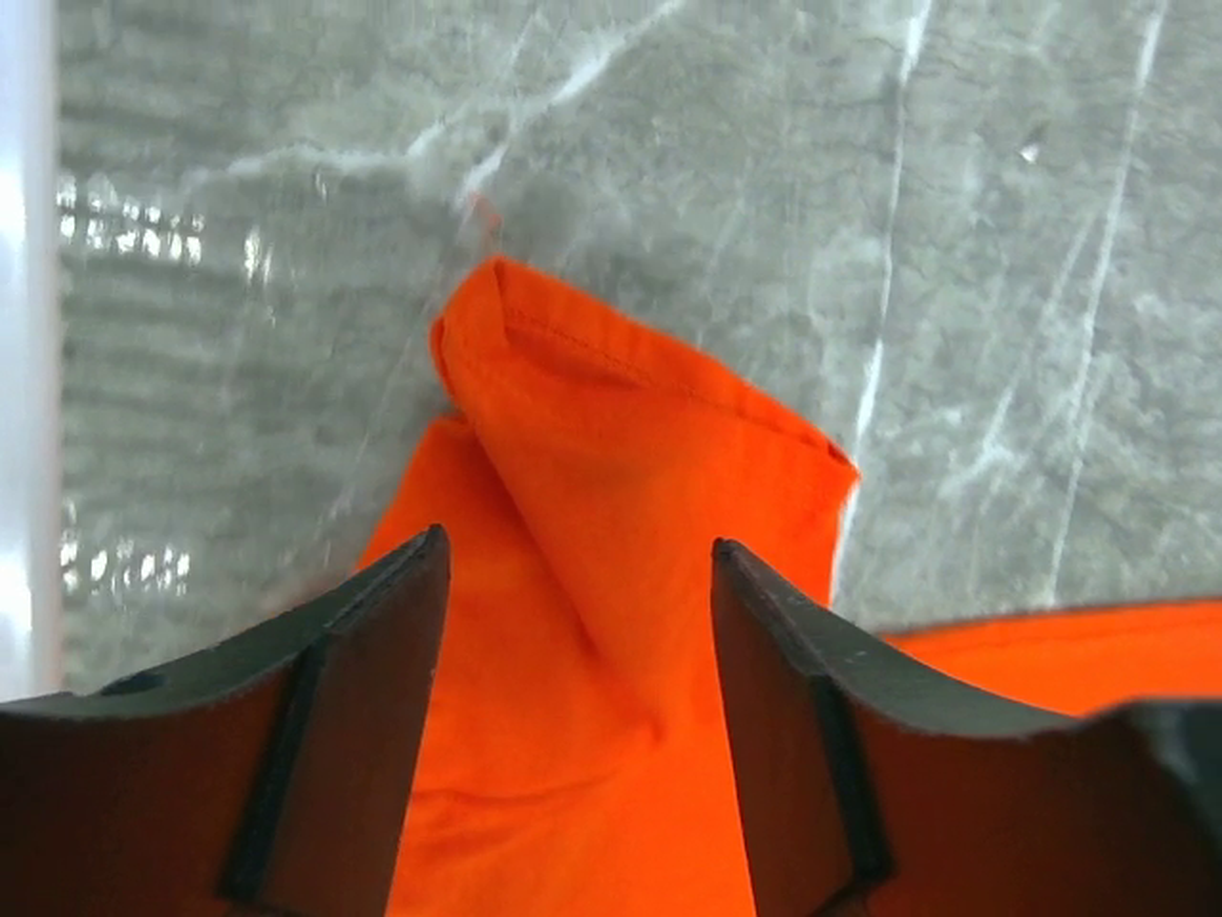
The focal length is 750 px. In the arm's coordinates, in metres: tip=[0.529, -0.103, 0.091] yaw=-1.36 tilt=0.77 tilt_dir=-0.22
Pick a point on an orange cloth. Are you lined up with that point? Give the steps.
Orange cloth: at (600, 449)
Going straight down, the gripper lands at: (513, 493)
Error right in the image ≈ 0.026 m
Error up in the image ≈ 0.009 m
Image right, in the arm's axes = (cos(yaw), sin(yaw)) = (cos(-1.36), sin(-1.36)) = (0.209, -0.978)
Image up, in the arm's axes = (-sin(yaw), cos(yaw)) = (0.978, 0.209)
Move = error right × image right + error up × image up = 0.026 × (0.209, -0.978) + 0.009 × (0.978, 0.209) = (0.014, -0.024) m
Goal = tip + move = (0.529, -0.103) + (0.014, -0.024) = (0.543, -0.127) m
Distance to move = √(0.014² + (-0.024)²) = 0.028 m
Lined up (within 0.02 m)? 0.028 ≥ 0.02, so no
